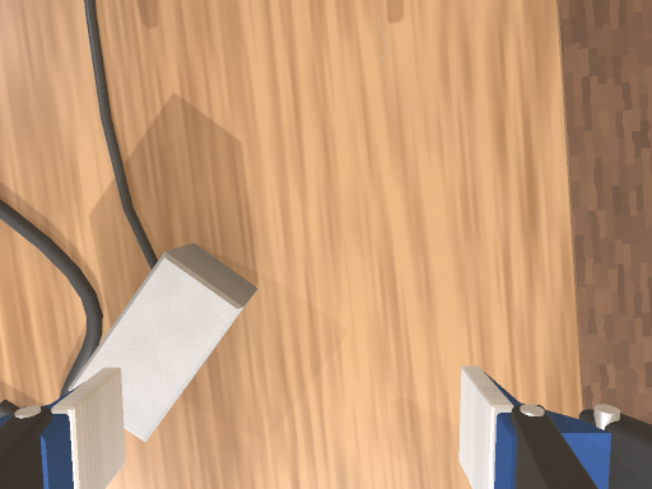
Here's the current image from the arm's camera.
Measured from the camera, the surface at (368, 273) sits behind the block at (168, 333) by 42 mm.
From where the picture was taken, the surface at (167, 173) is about 212 mm away.
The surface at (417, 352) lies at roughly 220 mm from the camera.
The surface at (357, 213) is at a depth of 214 mm.
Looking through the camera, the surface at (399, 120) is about 211 mm away.
